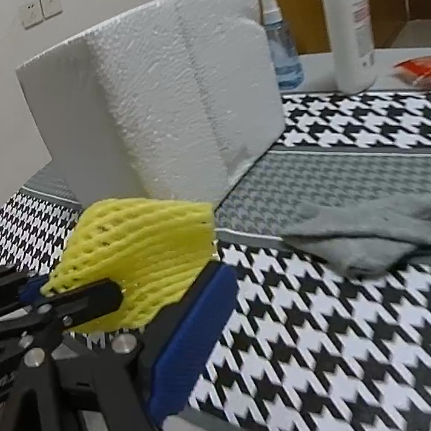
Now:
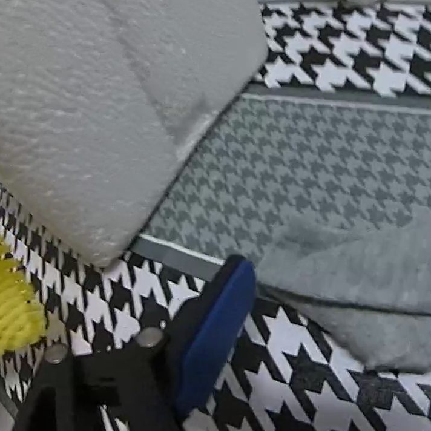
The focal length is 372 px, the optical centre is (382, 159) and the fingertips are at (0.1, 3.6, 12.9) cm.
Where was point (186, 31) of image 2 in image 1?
[237, 102]
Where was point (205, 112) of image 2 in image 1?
[246, 157]
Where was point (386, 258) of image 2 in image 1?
[353, 211]
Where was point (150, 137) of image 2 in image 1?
[214, 164]
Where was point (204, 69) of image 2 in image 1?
[246, 129]
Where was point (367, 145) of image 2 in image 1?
[350, 174]
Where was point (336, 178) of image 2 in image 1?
[330, 191]
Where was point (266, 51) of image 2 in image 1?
[284, 125]
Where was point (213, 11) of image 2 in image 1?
[253, 93]
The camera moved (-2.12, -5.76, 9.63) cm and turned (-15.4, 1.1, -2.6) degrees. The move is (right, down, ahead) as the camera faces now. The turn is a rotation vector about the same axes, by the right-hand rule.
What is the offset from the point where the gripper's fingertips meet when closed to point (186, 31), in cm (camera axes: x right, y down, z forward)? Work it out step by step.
In image 1: (237, 102)
Lens distortion: too large to triangulate
Depth ≈ 14.7 cm
Right of the camera ≈ -9.1 cm
Down from the camera ≈ -5.9 cm
From the fingertips = (right, down, depth) - fingertips = (-9.1, -5.9, 14.7) - (0.1, 3.6, 12.9) = (-9.2, -9.5, 1.8) cm
Between the fingers? no
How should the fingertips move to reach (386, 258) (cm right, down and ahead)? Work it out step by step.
In image 1: (353, 211)
Lens distortion: small
Corrected for the turn = (353, 211) rotated by (15.4, -1.1, 2.6) degrees = (346, 109)
Disparity in y = 109 - 258 = -149 px
Pixels from centre = 109 - 159 = -50 px
Depth = (focal length * move down - pixels from centre * move ahead) / disparity = (372 * (-5.76) - (-50) * 9.63) / (-149) = (-2142.72 - (-481.5)) / (-149) = -1661.22 / (-149) = 11.1 cm
Right of the camera = (x - centre x) * depth / focal length = (386 - 382) * 11.1 / 372 = 0.1 cm
Down from the camera = (y - centre y) * depth / focal length = (258 - 159) * 11.1 / 372 = 3.0 cm
From the fingertips = (right, down, depth) - fingertips = (0.1, 3.0, 11.1) - (0.1, 3.6, 12.9) = (0.0, -0.6, -1.8) cm
Between the fingers? maybe
